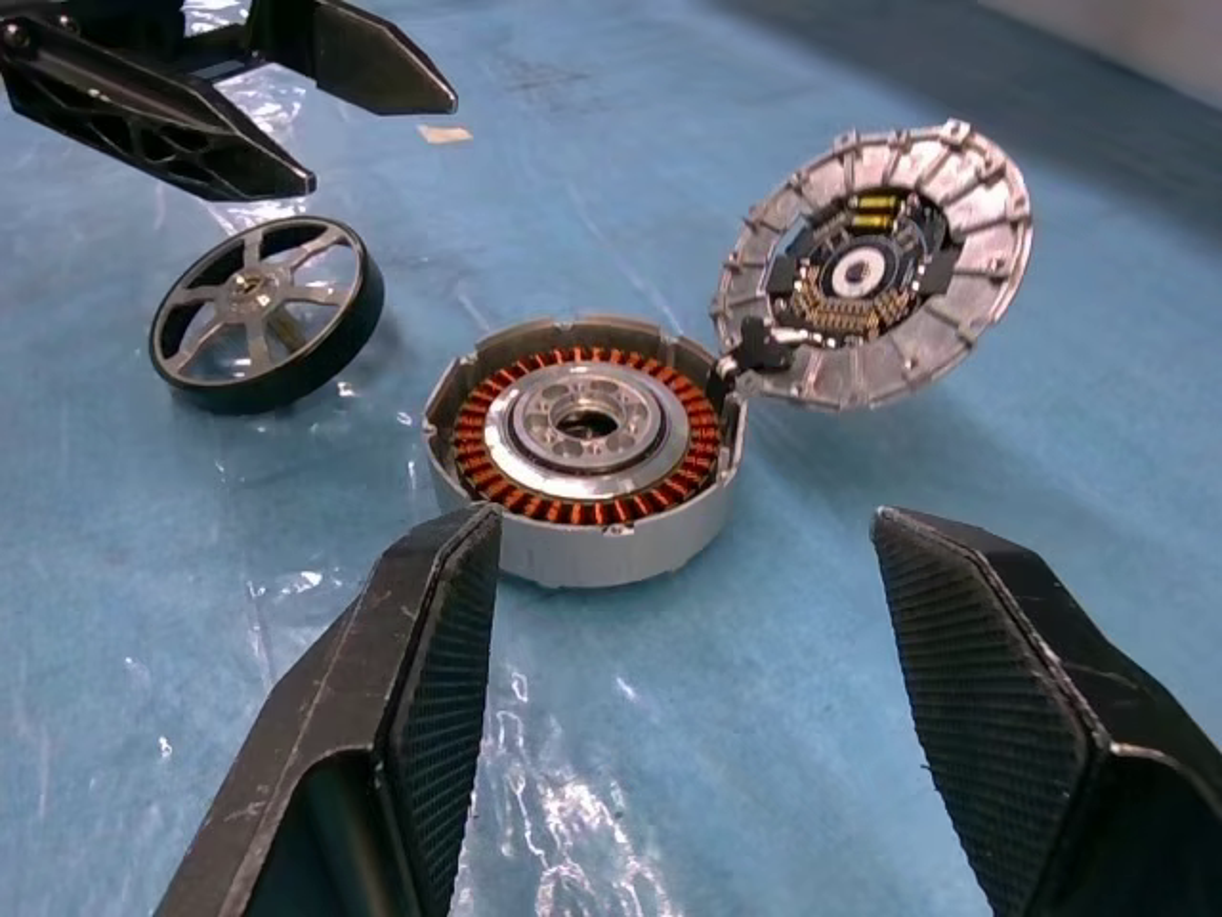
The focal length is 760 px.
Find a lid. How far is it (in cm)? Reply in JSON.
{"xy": [867, 276], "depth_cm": 21.1}
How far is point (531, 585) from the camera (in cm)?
20.5
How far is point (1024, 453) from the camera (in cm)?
24.2
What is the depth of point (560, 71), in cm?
49.4
